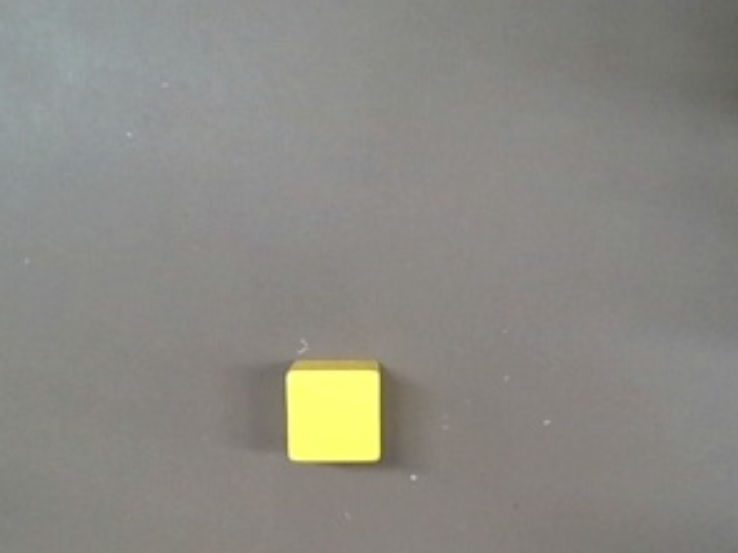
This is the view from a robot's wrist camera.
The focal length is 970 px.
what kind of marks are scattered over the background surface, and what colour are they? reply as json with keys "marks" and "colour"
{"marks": "small specks", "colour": "white"}
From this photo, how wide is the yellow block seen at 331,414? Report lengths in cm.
About 5.4 centimetres.
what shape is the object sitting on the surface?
a cube with slightly rounded corners
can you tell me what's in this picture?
a single yellow block sits on a plain grey-brown surface with a few tiny pale specks around it.
